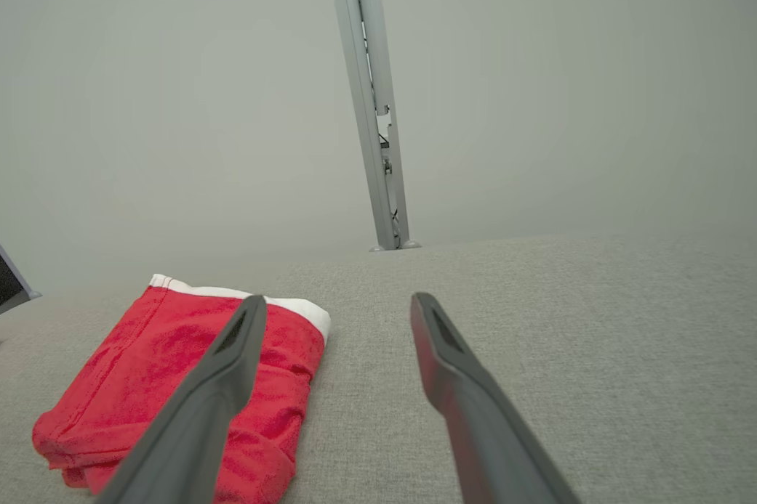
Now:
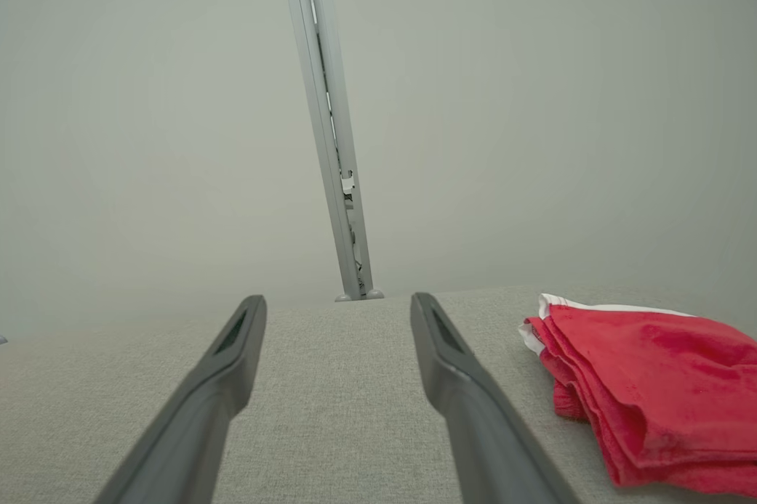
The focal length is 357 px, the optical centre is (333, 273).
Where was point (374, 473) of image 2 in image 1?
[438, 439]
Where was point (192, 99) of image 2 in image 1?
[209, 29]
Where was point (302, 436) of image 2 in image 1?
[350, 396]
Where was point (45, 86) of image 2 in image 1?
[53, 23]
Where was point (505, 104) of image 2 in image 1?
[571, 18]
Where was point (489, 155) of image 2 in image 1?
[549, 82]
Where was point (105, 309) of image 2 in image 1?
[134, 263]
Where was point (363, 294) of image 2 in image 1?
[398, 246]
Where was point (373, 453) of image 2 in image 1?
[435, 417]
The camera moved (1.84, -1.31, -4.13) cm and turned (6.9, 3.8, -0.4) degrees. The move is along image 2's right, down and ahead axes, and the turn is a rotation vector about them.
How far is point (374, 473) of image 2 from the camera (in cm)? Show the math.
In image 1: (438, 439)
Lens distortion: small
Without the rotation = (438, 439) rotated by (-6.9, -3.8, 0.4) degrees = (417, 492)
Disparity in x = 417 - 374 = 43 px
Pixels from centre = 417 - 333 = 84 px
Depth = (focal length · move right - pixels from centre · move ahead) / disparity = (357 · 1.84 - 84 · (-4.13)) / 43 = (656.88 - (-346.92)) / 43 = 1003.8 / 43 = 23.3 cm
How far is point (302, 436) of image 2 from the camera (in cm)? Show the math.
In image 1: (350, 396)
Lens distortion: small
Without the rotation = (350, 396) rotated by (-6.9, -3.8, 0.4) degrees = (325, 446)
Disparity in x = 325 - 302 = 23 px
Pixels from centre = 325 - 333 = -8 px
Depth = (focal length · move right - pixels from centre · move ahead) / disparity = (357 · 1.84 - (-8) · (-4.13)) / 23 = (656.88 - 33.04) / 23 = 623.84 / 23 = 27.1 cm
